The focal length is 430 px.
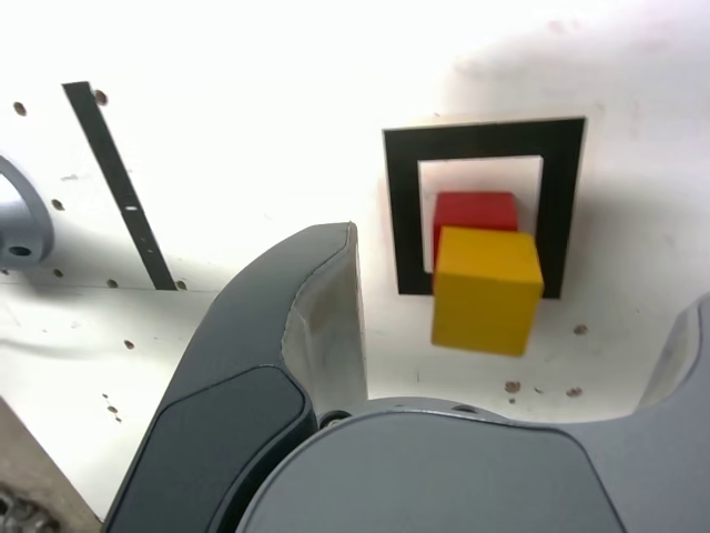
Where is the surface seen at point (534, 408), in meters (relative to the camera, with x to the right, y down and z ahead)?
(0.131, 0.101, 0.309)

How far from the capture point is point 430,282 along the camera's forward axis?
0.271 meters

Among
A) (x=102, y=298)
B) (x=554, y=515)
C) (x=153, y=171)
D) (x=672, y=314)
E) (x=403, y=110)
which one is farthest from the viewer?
(x=102, y=298)

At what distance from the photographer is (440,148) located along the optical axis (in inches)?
8.84

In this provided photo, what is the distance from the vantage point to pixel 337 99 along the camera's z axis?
8.79 inches

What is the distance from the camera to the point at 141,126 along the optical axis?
259 millimetres

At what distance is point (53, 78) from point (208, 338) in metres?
0.261

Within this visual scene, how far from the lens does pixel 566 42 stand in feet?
0.614

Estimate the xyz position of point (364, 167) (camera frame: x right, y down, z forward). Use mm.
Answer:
(7, -55, 240)

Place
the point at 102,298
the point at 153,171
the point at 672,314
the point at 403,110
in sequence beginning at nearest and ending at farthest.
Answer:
the point at 403,110 → the point at 672,314 → the point at 153,171 → the point at 102,298

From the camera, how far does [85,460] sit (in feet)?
1.746

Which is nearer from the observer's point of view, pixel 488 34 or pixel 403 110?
pixel 488 34

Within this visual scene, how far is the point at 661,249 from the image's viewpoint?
0.743 ft

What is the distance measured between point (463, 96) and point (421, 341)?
162 millimetres

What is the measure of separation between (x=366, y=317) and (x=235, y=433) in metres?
0.236

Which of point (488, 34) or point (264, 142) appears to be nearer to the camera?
point (488, 34)

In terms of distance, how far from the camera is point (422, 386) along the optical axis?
0.323m

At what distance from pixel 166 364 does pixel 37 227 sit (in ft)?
0.493

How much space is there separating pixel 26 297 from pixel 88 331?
61mm

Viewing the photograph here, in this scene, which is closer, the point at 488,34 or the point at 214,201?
the point at 488,34

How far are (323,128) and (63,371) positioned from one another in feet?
1.255

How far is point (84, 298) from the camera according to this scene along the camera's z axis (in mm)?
360

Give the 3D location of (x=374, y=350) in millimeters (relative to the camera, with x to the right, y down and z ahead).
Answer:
(17, 60, 315)
